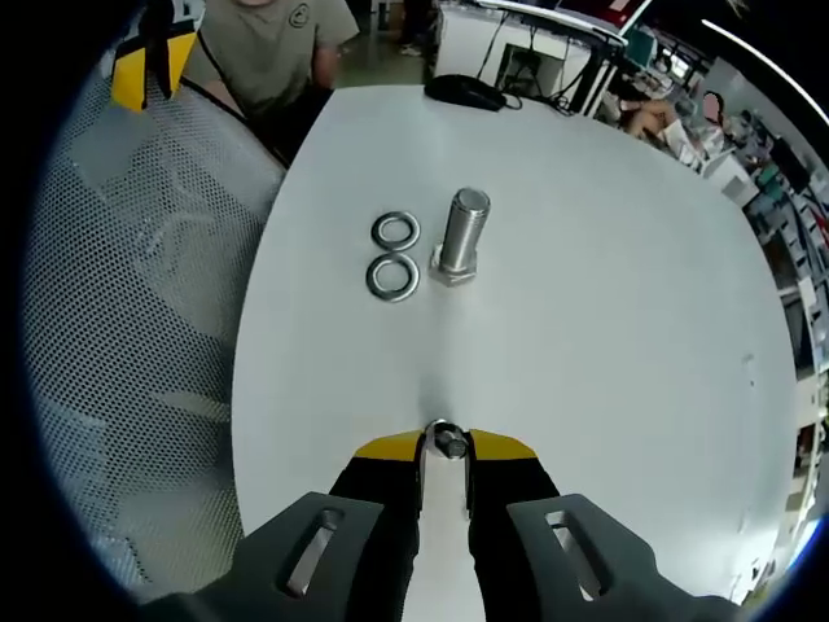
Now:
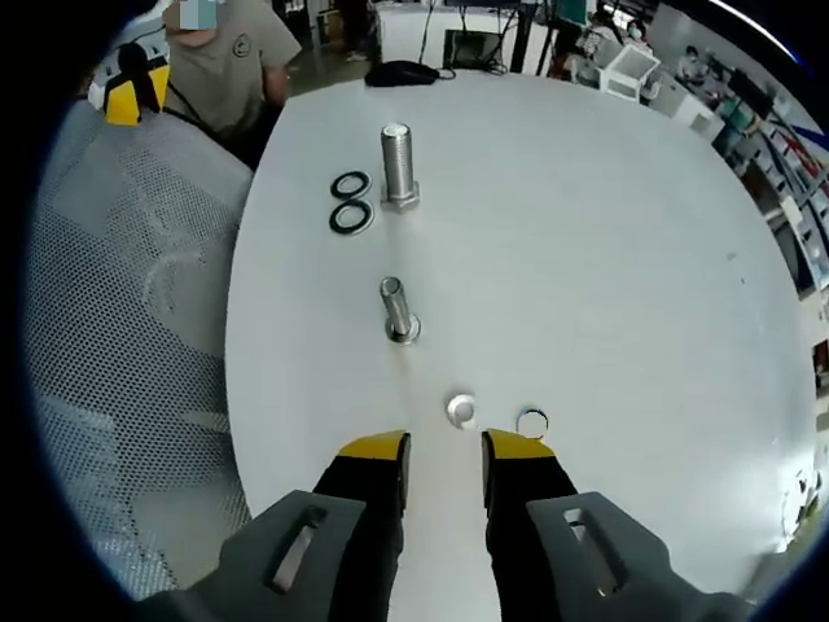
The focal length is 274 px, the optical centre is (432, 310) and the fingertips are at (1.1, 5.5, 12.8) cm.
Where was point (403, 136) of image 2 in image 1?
[479, 214]
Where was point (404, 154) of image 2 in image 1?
[474, 231]
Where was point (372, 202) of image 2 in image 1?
[418, 263]
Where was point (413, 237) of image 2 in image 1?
[461, 319]
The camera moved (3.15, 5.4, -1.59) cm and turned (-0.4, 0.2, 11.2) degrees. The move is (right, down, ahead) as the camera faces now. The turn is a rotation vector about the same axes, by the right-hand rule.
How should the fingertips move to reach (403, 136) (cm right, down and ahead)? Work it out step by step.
Same point in image 1: (479, 214)
Lens distortion: too large to triangulate
Depth by eye ≈ 14.2 cm
Right of the camera ≈ -1.8 cm
Down from the camera ≈ -10.6 cm
Offset = (right, down, depth) − fingertips = (-1.8, -10.6, 14.2) − (1.1, 5.5, 12.8) = (-2.9, -16.1, 1.4) cm
Is that point where the fingertips would close? no
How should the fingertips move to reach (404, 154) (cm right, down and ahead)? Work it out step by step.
Same point in image 1: (474, 231)
Lens distortion: too large to triangulate
Depth by eye ≈ 15.6 cm
Right of the camera ≈ -1.8 cm
Down from the camera ≈ -10.1 cm
Offset = (right, down, depth) − fingertips = (-1.8, -10.1, 15.6) − (1.1, 5.5, 12.8) = (-2.9, -15.6, 2.8) cm
Is that point where the fingertips would close? no
